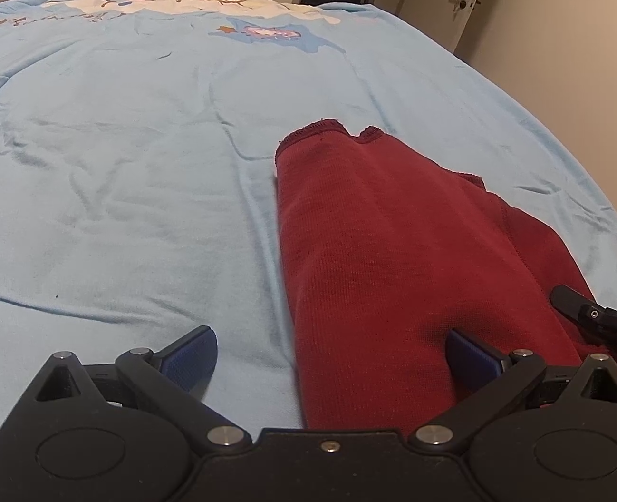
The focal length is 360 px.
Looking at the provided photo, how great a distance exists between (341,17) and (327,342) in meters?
1.240

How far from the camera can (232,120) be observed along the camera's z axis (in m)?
0.289

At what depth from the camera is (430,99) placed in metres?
0.480

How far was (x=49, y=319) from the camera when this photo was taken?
0.127m

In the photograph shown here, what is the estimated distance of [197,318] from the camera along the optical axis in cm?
15.1

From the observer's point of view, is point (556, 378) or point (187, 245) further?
point (187, 245)

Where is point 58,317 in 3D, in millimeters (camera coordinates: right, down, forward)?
(-113, 30, 130)

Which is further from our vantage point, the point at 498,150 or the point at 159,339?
the point at 498,150

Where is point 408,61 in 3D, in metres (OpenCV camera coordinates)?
(0.205, -0.400, 0.653)

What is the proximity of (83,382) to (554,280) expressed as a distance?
29.0 cm

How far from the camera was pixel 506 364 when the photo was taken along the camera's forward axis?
0.090 metres

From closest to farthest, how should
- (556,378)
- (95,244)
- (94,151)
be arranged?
(556,378), (95,244), (94,151)

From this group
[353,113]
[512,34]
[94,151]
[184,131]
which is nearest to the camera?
[94,151]

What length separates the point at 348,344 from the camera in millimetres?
137

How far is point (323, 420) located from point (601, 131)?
170.3cm

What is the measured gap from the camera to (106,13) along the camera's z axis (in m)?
0.576

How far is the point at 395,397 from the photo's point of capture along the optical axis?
0.117m

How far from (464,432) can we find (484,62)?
248.9 cm

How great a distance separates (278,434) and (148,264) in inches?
5.11

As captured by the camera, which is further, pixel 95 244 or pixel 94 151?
pixel 94 151

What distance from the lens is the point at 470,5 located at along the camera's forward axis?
1.528m

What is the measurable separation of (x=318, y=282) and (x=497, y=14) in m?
2.512

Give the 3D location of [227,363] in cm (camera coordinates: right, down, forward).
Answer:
(-3.4, 4.6, 14.0)
